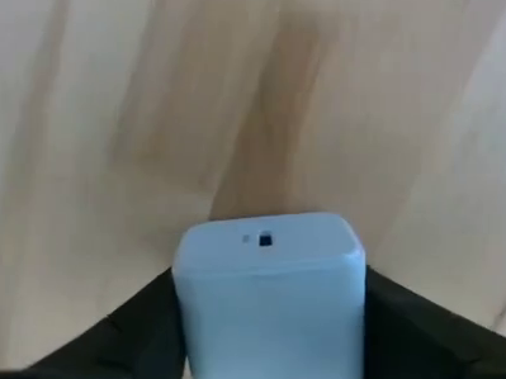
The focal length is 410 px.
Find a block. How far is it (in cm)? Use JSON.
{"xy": [269, 323], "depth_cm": 8.1}
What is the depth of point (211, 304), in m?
0.080
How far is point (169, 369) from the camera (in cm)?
8.0
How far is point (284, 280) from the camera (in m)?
0.078
